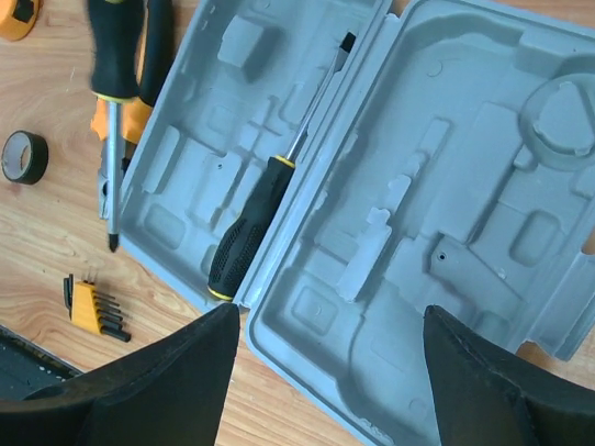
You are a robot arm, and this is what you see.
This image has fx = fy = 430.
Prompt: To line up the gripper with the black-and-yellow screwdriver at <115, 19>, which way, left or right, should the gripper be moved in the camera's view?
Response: Left.

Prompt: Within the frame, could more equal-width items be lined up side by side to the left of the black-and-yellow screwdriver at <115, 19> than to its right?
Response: No.

